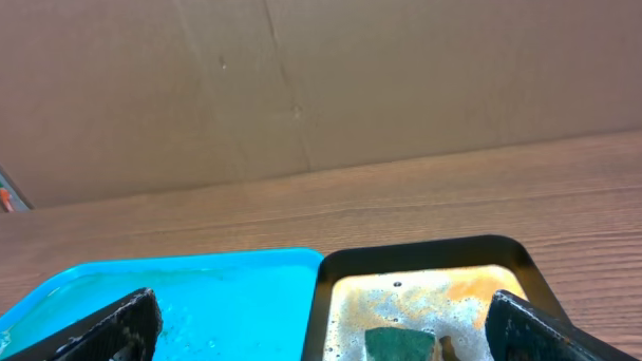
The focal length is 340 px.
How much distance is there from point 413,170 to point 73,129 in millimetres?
692

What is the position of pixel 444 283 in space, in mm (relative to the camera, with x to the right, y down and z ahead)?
(117, 98, 325)

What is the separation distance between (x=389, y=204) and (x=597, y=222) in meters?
0.239

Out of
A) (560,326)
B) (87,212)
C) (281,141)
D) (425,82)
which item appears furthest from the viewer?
(87,212)

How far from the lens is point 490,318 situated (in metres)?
0.093

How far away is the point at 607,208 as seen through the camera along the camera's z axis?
381 millimetres

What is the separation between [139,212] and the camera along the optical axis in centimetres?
66.7

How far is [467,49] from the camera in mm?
512

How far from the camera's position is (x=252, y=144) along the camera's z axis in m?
0.650

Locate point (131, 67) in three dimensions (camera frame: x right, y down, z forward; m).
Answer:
(-0.344, -0.206, 0.619)

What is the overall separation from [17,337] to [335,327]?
1.261 ft

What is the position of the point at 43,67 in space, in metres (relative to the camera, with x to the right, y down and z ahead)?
(-0.531, -0.217, 0.651)

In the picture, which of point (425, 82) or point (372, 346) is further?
point (425, 82)

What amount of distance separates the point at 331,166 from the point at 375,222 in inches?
8.22

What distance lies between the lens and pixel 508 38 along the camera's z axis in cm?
49.6

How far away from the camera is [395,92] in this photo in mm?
560

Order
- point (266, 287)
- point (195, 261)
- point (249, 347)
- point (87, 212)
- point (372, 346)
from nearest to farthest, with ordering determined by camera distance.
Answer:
point (372, 346) → point (249, 347) → point (266, 287) → point (195, 261) → point (87, 212)

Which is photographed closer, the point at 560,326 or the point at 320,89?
the point at 560,326

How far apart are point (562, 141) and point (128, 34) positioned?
0.750 metres

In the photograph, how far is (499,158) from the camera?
544 mm

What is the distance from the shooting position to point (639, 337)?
24.8 cm

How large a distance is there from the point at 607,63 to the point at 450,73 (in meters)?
0.216

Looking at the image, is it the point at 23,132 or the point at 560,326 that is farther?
the point at 23,132
